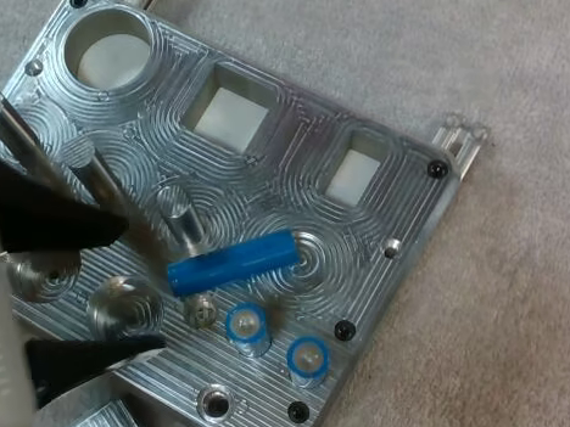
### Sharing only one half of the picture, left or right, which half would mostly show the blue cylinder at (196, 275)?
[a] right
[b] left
[b] left

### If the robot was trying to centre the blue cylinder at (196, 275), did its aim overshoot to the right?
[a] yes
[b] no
[a] yes

